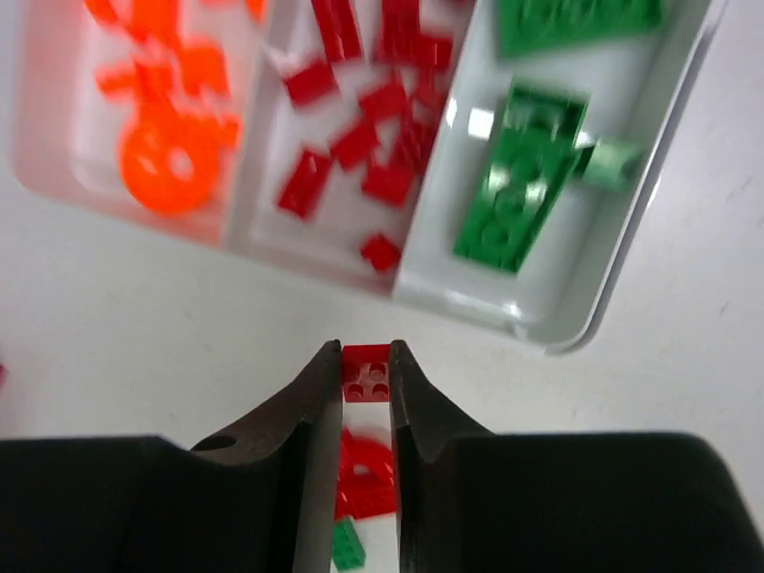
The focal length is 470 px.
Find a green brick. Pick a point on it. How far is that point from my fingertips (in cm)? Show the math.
Where the fingertips would meet: at (367, 351), depth ≈ 14.9 cm
Green brick: at (531, 24), depth ≈ 19.4 cm
Forward = object depth − fingertip depth = 19.4 − 14.9 = 4.5 cm
Right of the fingertips ≈ 6.6 cm
Down from the fingertips ≈ -12.9 cm
Total distance = √(forward² + right² + down²) = √(4.5² + 6.6² + (-12.9)²) = 15.2 cm
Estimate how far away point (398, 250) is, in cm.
21.6
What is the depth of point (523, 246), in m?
0.210
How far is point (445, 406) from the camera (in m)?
0.092
